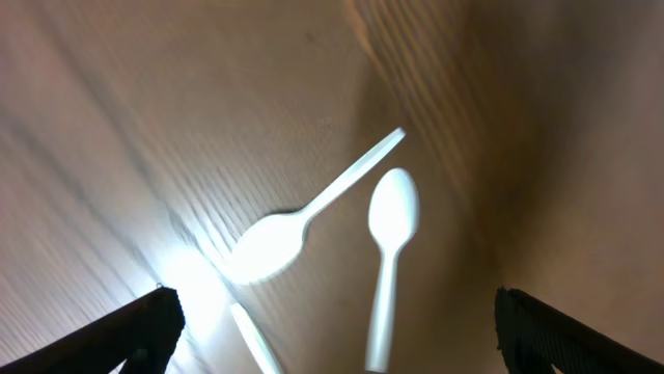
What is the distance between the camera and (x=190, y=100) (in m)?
0.248

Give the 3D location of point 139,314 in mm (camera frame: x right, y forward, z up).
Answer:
(-45, 77, -29)

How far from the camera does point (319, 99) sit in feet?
0.834

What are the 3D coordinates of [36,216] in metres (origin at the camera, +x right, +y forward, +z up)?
(-0.225, 0.251, -0.022)

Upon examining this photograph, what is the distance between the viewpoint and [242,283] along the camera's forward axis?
0.876 feet

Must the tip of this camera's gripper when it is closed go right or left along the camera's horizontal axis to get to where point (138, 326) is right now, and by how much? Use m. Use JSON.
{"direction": "left", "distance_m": 0.044}

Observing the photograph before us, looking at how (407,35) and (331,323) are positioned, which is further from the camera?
(331,323)

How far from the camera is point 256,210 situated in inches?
10.27

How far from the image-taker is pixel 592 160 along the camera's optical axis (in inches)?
10.77

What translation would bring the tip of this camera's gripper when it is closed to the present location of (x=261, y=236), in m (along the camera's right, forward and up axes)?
(-0.056, 0.167, -0.004)

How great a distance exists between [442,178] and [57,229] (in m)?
0.299

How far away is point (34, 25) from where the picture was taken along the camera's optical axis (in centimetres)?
23.6

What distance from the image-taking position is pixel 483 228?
0.899 ft

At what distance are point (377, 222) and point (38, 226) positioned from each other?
258 mm

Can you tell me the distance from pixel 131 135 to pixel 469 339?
1.039 ft

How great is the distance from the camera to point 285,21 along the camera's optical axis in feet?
0.807

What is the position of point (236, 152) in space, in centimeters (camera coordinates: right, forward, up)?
(-7.5, 25.5, 2.7)

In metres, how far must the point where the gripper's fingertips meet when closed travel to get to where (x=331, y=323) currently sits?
0.197

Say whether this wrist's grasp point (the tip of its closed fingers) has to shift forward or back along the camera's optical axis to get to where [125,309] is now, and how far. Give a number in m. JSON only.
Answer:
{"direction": "back", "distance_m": 0.018}

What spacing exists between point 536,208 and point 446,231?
78 millimetres

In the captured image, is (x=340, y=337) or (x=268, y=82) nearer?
(x=268, y=82)

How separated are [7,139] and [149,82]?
0.365 ft

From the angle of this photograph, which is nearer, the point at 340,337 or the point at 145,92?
the point at 145,92

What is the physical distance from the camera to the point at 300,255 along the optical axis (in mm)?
267

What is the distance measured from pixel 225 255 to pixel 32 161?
0.156 meters
